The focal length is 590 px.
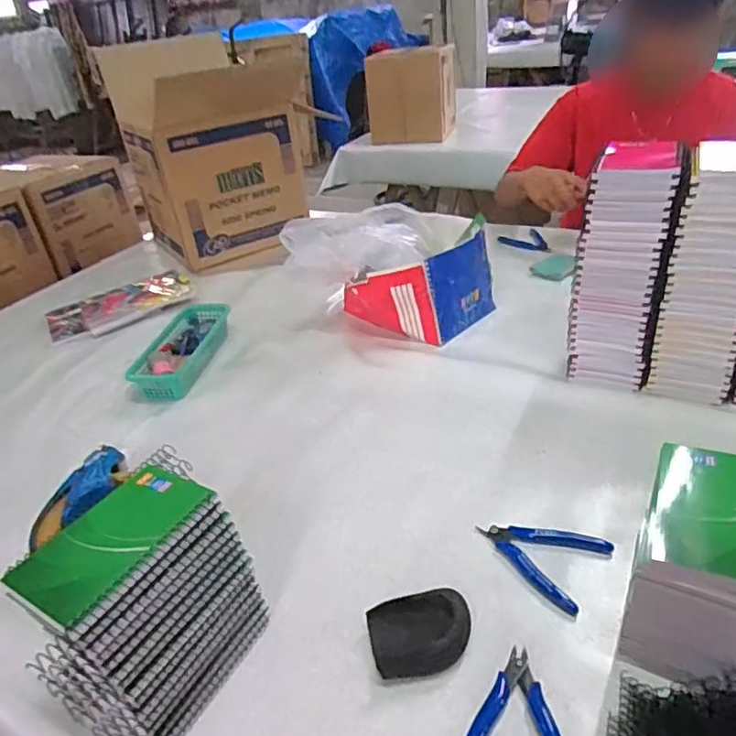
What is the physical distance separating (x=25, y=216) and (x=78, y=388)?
1.829 ft

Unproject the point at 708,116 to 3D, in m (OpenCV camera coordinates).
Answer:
(0.646, -0.476, 1.115)

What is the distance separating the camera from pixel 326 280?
35.05 inches

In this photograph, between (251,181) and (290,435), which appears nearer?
(290,435)

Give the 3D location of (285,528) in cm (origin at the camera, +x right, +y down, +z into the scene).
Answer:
(-8.5, 16.5, 60.4)

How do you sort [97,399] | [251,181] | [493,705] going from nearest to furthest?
1. [493,705]
2. [97,399]
3. [251,181]

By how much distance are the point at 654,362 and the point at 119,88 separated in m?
1.032

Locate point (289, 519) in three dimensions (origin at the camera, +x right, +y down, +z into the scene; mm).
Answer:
(-82, 158, 614)

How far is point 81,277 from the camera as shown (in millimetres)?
1240

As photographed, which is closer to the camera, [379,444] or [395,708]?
[395,708]

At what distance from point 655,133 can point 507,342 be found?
621 mm

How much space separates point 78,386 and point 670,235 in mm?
811

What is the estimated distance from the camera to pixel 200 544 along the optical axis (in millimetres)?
440

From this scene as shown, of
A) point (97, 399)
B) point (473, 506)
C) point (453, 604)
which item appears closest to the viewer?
point (453, 604)

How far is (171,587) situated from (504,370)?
53.3 cm

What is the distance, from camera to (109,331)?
3.264 ft

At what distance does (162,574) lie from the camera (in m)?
0.413

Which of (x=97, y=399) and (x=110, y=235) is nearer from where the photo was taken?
(x=97, y=399)

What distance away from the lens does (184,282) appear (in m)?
1.087

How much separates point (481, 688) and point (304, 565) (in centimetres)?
19.6

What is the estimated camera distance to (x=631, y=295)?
2.267ft

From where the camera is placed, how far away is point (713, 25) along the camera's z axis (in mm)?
1038

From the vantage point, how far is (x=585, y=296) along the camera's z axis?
2.349ft
